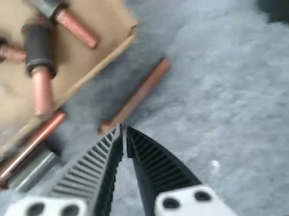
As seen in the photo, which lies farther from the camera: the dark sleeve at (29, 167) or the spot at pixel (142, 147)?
the dark sleeve at (29, 167)
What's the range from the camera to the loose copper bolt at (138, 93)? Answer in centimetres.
approx. 14.7 centimetres
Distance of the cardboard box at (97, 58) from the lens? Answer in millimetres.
approx. 146 millimetres
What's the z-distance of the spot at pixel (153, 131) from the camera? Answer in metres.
approx. 0.156 metres
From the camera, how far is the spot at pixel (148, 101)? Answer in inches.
approx. 6.0 inches
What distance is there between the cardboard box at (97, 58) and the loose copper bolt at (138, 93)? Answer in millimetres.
approx. 38 millimetres
